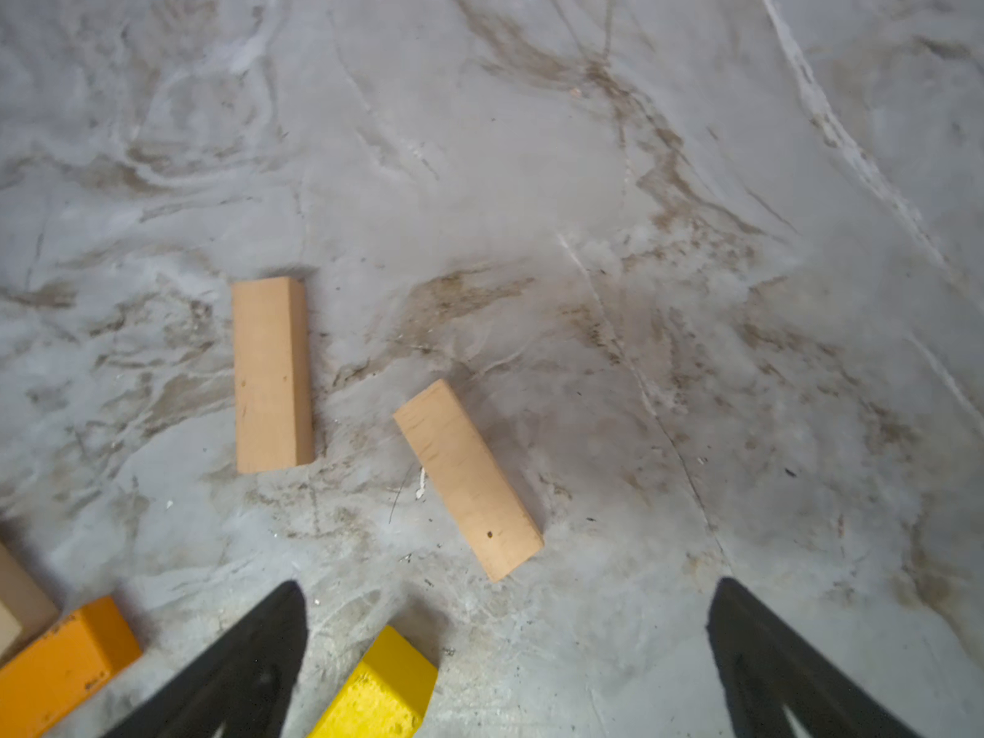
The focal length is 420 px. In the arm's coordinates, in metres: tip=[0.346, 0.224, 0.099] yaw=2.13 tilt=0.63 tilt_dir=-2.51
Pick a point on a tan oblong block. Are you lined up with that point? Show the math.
Tan oblong block: pixel (467, 478)
Spot straight below the gripper: (514, 535)
Offset right in the picture ≈ -0.018 m
Offset up in the picture ≈ 0.021 m
Picture right, in the arm's axes = (cos(yaw), sin(yaw)) = (cos(2.13), sin(2.13)) = (-0.531, 0.848)
Picture up, in the arm's axes = (-sin(yaw), cos(yaw)) = (-0.848, -0.531)
Move = offset right × picture right + offset up × picture up = -0.018 × (-0.531, 0.848) + 0.021 × (-0.848, -0.531) = (-0.008, -0.026) m
New position = tip + move = (0.346, 0.224) + (-0.008, -0.026) = (0.338, 0.198) m
Distance to move = √((-0.008)² + (-0.026)²) = 0.027 m
Lined up (within 0.02 m)? 0.027 ≥ 0.02, so no
